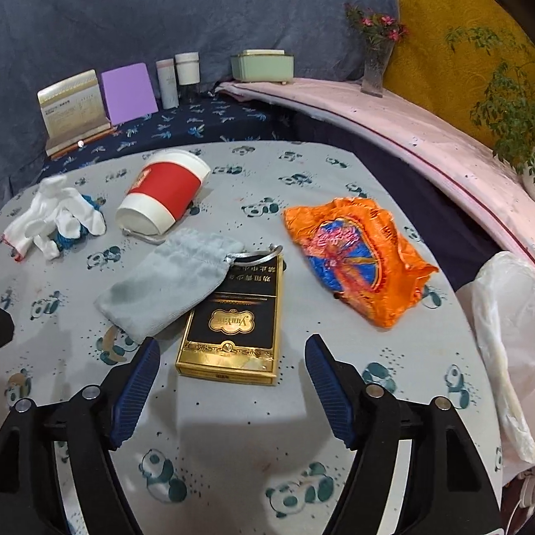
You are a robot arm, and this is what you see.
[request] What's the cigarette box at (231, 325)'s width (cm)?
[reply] about 5.2cm
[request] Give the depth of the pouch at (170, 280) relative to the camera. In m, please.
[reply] about 0.175m
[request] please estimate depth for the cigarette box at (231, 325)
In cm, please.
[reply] about 14.5cm
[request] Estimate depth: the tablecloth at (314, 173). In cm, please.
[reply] about 28.3cm
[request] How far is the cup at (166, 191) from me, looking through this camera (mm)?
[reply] about 214mm
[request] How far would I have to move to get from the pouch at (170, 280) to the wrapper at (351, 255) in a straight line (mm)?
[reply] about 135mm
